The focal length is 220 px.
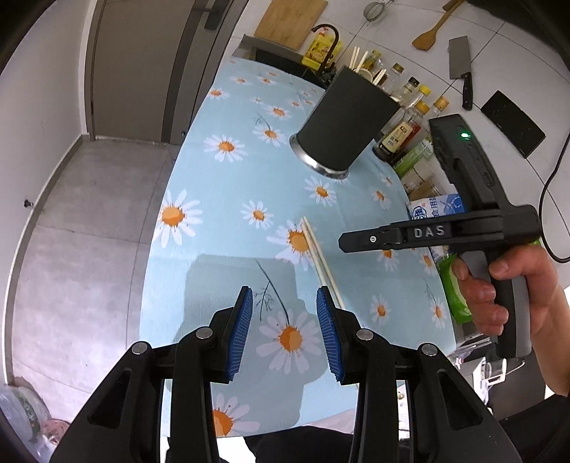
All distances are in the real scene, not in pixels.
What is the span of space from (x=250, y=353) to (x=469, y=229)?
0.185 m

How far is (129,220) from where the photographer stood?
987mm

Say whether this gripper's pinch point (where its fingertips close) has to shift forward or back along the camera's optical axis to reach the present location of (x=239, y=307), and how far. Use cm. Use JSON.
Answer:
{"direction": "back", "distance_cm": 3.2}

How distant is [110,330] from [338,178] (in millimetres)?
1080

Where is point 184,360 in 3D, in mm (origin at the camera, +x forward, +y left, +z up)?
(61, 35, -42)

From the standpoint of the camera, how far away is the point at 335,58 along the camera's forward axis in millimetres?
875

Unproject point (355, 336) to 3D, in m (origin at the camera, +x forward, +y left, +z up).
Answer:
(0.078, -0.027, -0.039)

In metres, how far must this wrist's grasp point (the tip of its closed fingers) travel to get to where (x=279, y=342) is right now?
0.070

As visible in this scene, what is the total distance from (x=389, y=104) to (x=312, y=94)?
1.451ft

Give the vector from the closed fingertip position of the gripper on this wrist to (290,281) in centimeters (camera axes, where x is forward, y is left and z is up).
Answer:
(8.1, -0.5, -0.7)

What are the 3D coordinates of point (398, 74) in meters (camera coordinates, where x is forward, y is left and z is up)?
(0.488, -0.357, 0.522)

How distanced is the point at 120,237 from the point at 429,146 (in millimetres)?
1336

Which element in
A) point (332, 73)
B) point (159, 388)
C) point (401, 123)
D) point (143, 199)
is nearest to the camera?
point (159, 388)

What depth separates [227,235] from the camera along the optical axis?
0.676 ft

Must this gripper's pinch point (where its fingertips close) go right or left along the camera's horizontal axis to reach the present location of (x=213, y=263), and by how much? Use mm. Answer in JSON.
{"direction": "left", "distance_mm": 64}

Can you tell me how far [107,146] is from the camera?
1104mm

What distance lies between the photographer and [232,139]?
28.7 cm

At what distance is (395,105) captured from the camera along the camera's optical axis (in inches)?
9.46

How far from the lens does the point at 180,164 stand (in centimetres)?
22.3

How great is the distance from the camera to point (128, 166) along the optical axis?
3.693ft

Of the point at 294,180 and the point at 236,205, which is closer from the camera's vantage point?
the point at 236,205

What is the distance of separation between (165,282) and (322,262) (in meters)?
0.162

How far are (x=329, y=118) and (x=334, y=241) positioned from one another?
176 millimetres

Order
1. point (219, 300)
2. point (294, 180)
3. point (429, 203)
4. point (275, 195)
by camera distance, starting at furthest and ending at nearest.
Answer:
point (429, 203), point (294, 180), point (275, 195), point (219, 300)

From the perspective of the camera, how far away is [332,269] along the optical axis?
0.243 metres

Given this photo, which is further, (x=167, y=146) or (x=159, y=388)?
(x=167, y=146)

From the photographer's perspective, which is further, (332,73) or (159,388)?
(332,73)
